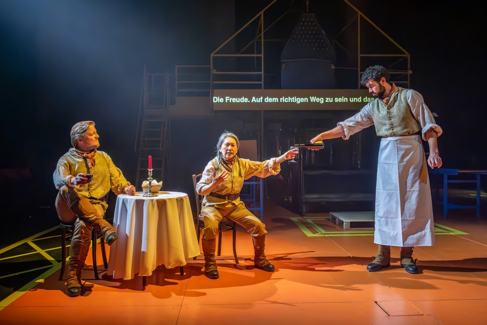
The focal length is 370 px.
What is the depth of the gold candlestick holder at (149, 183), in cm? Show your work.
Opposite edges: (149, 167), (154, 196)
True size ≈ 24.2 cm
Apparent size = √((154 − 149)² + (196 − 167)²) = 29 px
Depth = focal length × true size / apparent size = 370 × 24.2 / 29 = 308.8 cm
